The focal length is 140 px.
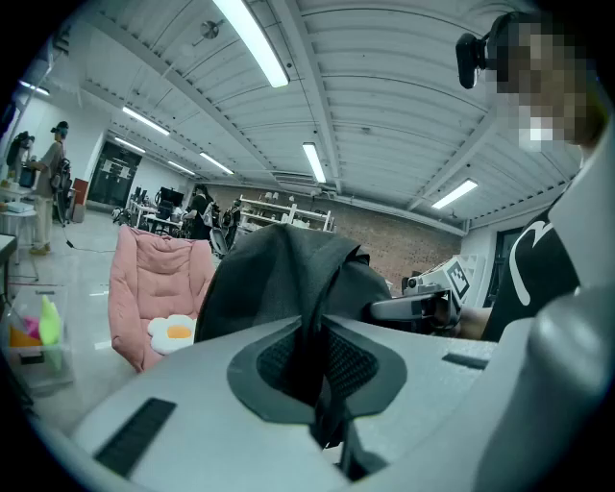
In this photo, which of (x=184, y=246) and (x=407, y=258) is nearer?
(x=184, y=246)

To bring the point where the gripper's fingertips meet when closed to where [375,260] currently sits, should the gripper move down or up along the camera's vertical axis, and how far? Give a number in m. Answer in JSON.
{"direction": "down", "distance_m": 0.372}

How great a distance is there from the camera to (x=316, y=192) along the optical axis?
4010 mm

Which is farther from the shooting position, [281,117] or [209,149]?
[209,149]

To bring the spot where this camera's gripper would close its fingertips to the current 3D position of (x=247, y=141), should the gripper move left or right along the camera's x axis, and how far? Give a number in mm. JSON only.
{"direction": "left", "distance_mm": 1424}

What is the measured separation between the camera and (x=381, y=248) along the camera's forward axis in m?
3.809

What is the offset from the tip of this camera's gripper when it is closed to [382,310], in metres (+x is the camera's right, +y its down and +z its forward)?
(0.088, 0.032, 0.058)

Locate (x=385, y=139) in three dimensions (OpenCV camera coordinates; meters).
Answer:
(1.207, -1.667, 1.827)

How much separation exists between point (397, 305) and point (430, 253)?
4776 millimetres

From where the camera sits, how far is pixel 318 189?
391.1cm

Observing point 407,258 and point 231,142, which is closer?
point 231,142

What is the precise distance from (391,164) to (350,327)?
3197 mm

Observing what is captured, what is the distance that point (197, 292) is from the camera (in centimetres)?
81.6

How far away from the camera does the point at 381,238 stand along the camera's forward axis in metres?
3.839

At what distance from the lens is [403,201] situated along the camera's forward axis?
11.551 ft

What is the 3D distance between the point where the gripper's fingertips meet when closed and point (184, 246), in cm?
117.0

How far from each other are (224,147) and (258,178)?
154.1cm

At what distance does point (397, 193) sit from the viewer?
3274 millimetres

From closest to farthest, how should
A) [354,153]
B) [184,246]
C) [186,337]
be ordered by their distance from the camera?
[186,337] → [184,246] → [354,153]

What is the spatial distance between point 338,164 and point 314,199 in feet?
5.075

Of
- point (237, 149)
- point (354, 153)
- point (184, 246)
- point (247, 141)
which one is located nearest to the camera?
point (184, 246)

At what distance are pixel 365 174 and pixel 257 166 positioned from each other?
128.07 inches

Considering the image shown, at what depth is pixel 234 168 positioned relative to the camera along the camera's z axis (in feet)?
14.315

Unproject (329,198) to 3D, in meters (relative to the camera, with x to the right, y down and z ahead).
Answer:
(0.586, -1.378, 4.093)

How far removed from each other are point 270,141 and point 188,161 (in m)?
4.202

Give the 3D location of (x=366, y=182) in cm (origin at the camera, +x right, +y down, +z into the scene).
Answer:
(143.0, -158.1, 330.1)

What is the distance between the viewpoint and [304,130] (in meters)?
2.192
